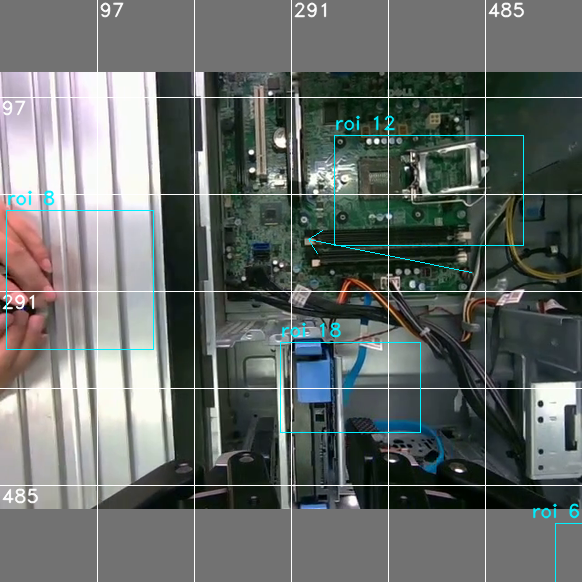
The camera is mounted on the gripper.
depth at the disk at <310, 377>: 22.6 centimeters
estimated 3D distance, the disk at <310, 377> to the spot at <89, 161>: 34.0 centimeters
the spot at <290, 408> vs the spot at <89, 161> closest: the spot at <290, 408>
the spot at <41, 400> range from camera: 39.4 centimeters
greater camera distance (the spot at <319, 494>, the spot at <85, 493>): the spot at <85, 493>
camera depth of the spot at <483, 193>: 33.6 centimeters
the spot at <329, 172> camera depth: 36.1 centimeters
